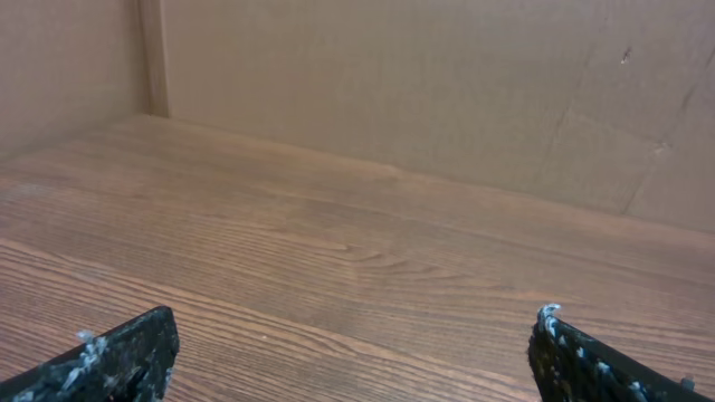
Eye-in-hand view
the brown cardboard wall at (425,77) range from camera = 22.0in
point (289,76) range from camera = 23.8in
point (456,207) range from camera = 20.8in
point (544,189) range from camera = 23.4in
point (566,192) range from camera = 23.2in
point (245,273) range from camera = 13.9in
